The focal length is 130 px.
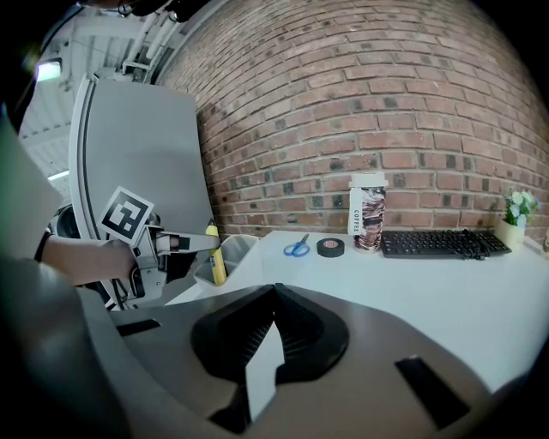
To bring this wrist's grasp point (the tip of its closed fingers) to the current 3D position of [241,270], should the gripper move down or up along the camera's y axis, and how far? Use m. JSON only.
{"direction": "down", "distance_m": 0.032}

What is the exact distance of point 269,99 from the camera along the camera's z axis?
375 mm

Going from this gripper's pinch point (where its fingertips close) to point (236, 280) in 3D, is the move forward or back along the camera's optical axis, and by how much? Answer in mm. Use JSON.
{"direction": "forward", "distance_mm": 88}

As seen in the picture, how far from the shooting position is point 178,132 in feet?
1.405

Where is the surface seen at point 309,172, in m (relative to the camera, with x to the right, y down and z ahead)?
(0.112, -0.155, 0.404)

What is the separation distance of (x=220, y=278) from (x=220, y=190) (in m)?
0.531

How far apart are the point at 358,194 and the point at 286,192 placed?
269mm

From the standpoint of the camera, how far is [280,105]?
0.365 m

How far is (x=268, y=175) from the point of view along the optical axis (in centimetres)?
48.1

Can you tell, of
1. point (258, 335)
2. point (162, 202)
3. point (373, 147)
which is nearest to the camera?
point (258, 335)

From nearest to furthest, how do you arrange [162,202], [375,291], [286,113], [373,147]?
[375,291] → [373,147] → [286,113] → [162,202]

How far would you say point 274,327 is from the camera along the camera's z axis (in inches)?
6.18

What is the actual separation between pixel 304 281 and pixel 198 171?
62.4 cm

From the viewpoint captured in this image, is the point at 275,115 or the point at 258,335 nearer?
the point at 258,335

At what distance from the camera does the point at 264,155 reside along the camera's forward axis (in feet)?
1.509

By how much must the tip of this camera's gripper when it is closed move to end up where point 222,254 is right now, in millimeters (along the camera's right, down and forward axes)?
(-108, 22, 161)

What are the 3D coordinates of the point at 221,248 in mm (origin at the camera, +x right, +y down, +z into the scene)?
(-117, 62, 269)

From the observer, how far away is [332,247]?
30.3 centimetres

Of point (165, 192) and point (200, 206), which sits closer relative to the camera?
point (165, 192)

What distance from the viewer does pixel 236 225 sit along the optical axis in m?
0.659

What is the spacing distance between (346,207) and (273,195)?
26.6 cm

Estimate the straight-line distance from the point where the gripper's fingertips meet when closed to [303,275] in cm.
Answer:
17.9

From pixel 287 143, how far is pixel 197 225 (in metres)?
0.514

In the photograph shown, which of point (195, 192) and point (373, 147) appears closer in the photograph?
point (373, 147)

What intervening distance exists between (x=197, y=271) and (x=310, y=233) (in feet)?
1.197

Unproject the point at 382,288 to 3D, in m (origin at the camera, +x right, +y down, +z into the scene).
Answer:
(0.188, 0.121, 0.174)

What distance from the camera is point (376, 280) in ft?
0.635
